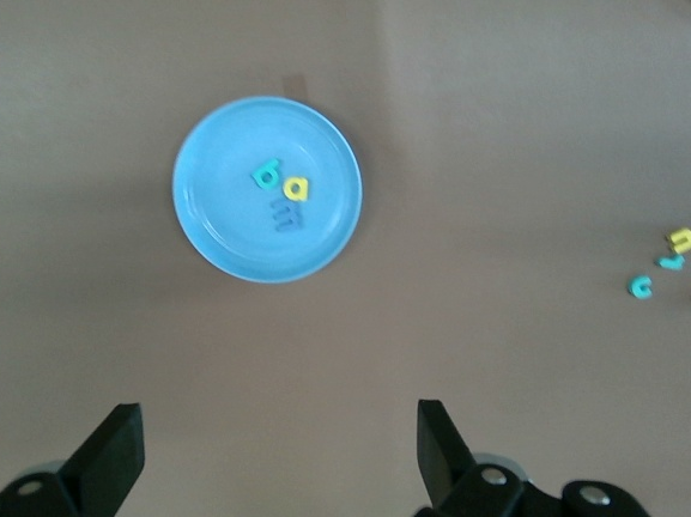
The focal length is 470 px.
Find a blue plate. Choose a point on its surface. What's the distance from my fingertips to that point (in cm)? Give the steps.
Where the fingertips would meet: pixel (282, 410), depth ≈ 16.4 cm
Blue plate: pixel (211, 217), depth ≈ 51.0 cm
Ahead = object depth - fingertip depth = 51.0 - 16.4 = 34.6 cm
Right of the fingertips ≈ -10.0 cm
Down from the fingertips ≈ -8.2 cm
Total distance = √(ahead² + right² + down²) = √(34.6² + (-10.0)² + (-8.2)²) = 36.9 cm
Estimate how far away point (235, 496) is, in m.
0.613
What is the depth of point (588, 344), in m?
0.567
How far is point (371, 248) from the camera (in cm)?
53.2
